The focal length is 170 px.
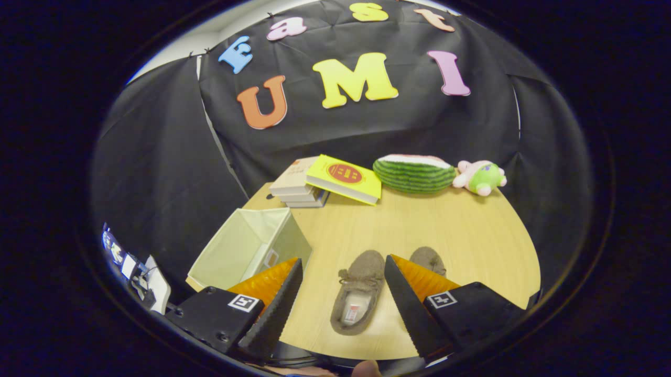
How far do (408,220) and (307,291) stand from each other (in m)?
0.36

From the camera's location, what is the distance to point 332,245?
1.522ft

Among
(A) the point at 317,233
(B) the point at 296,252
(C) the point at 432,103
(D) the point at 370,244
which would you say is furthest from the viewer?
(C) the point at 432,103

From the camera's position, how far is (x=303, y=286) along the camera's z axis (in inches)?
14.11

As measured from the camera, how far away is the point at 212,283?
0.28 meters

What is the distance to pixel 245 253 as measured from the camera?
1.400ft

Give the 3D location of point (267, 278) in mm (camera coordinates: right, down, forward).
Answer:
(-53, 69, 102)

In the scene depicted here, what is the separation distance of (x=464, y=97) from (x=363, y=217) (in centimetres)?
81.7

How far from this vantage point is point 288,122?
79.9 centimetres

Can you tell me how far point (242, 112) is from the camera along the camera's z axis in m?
0.78

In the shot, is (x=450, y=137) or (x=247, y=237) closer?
(x=247, y=237)

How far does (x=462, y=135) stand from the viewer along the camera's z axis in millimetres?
667

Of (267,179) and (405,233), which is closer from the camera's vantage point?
(405,233)

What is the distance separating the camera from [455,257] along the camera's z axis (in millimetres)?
323

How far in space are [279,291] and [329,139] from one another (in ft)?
2.74

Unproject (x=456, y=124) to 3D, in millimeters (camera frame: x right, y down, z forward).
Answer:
(570, -403, 642)

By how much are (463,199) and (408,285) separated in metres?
0.57
